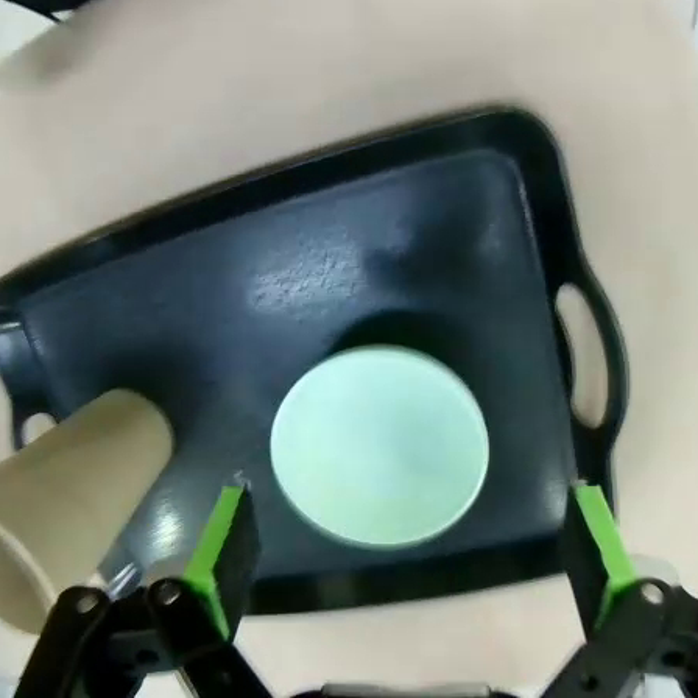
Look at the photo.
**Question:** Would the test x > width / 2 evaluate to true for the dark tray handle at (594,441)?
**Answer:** yes

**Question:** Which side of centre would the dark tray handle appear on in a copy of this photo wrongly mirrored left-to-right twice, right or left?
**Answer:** right

